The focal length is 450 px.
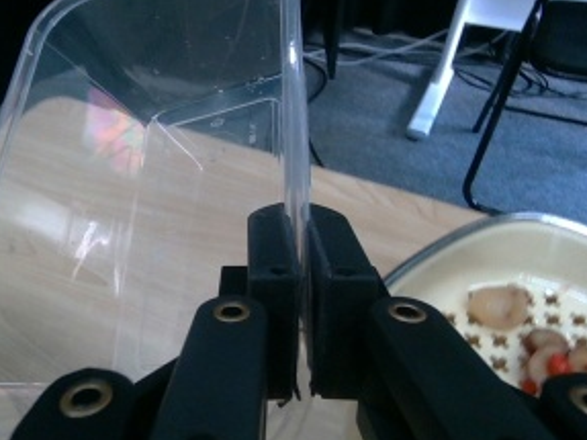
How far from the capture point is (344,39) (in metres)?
1.96

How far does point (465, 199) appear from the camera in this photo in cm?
129.5

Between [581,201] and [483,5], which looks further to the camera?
[483,5]

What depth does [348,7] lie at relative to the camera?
6.378 ft

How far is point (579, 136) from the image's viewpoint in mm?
1543

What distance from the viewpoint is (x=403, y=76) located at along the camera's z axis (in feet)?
5.88

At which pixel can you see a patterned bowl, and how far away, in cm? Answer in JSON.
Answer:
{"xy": [553, 285], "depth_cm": 21.3}

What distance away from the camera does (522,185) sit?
1.36 m

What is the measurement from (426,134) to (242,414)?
1.53 metres

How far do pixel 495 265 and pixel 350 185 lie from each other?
215 mm

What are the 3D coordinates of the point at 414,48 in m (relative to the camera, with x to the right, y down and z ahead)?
(0.488, -0.705, 1.880)

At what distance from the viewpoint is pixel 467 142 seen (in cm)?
149.7

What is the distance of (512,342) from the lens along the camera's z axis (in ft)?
0.63

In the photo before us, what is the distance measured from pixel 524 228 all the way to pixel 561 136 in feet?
5.12

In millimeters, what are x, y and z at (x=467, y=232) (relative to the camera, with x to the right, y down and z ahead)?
(76, 5, 204)

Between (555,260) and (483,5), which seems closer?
(555,260)

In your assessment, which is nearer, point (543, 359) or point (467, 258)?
point (543, 359)

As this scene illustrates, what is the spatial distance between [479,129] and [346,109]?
17.50 inches

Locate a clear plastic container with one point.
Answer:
(123, 224)
